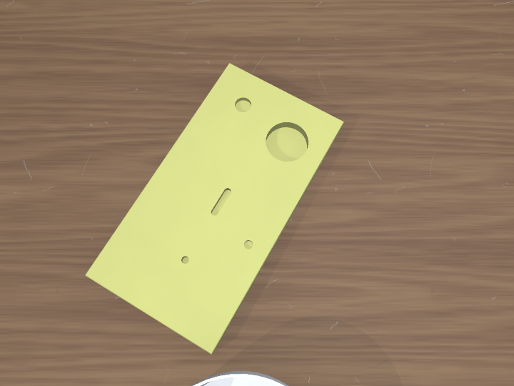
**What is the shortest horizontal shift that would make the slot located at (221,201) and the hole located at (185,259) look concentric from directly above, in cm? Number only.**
5.0

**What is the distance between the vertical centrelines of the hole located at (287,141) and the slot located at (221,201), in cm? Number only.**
6.9

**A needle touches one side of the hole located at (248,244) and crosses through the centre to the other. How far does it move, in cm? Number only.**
0.6

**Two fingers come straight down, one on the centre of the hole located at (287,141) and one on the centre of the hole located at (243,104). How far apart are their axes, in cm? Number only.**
4.6

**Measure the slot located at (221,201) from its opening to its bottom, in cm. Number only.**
0.5

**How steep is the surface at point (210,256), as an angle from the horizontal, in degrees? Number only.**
0

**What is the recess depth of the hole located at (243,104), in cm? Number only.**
0.4

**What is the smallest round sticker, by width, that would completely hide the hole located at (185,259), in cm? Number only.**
0.5

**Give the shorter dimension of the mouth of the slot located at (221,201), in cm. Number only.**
0.5

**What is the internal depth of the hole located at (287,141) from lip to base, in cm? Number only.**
0.9

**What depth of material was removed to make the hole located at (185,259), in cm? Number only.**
0.5

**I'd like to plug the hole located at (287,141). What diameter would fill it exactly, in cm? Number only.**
3.3

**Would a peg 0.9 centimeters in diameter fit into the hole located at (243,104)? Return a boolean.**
true

